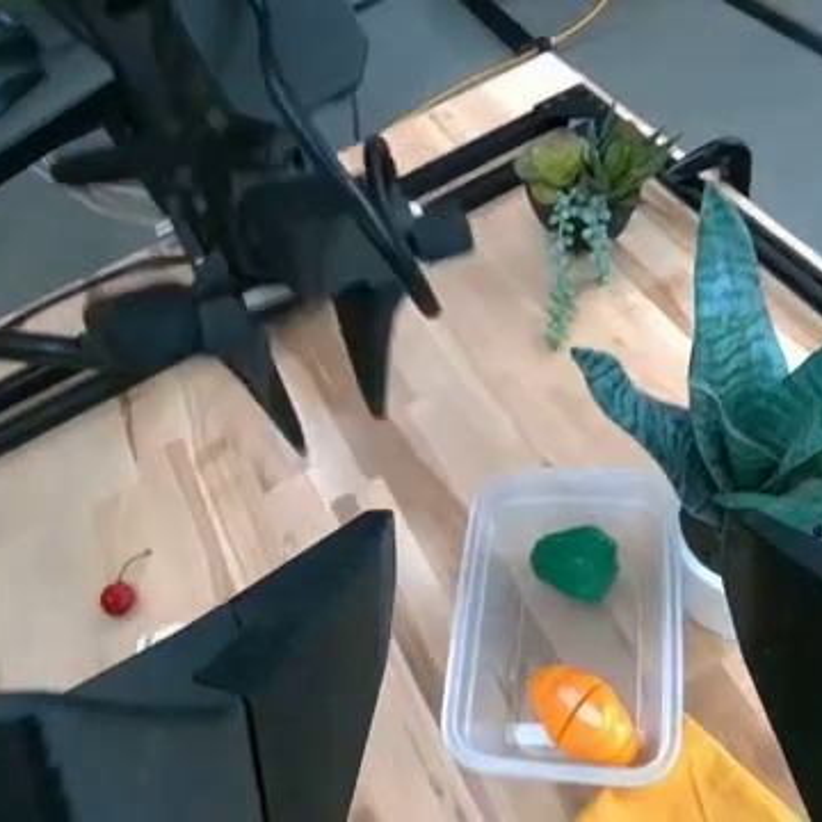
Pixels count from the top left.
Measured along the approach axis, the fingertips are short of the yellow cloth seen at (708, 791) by 8 inches.
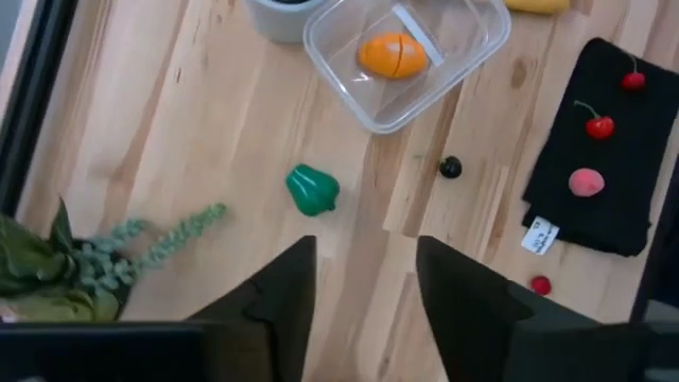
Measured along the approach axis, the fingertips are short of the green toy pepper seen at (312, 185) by 9 inches.
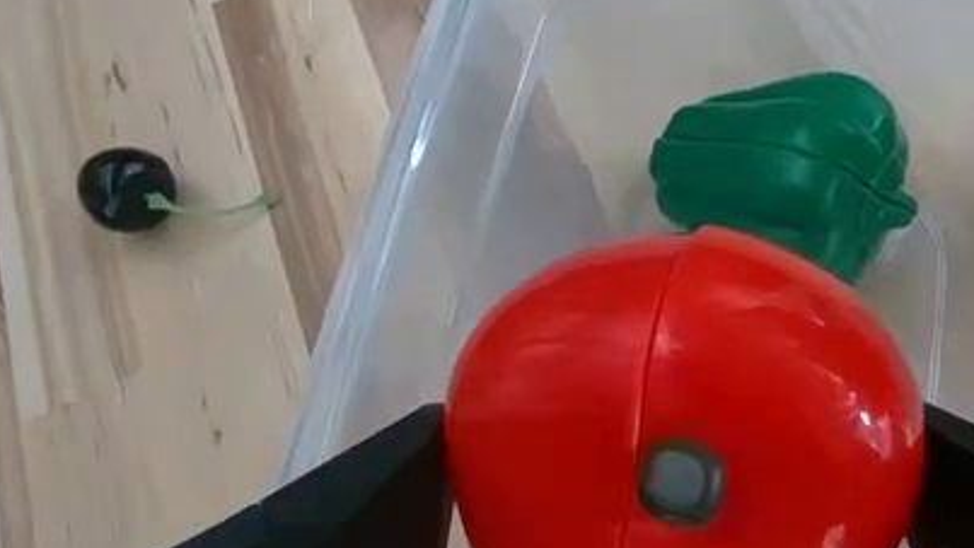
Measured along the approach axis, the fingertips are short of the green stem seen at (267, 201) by 5 inches.
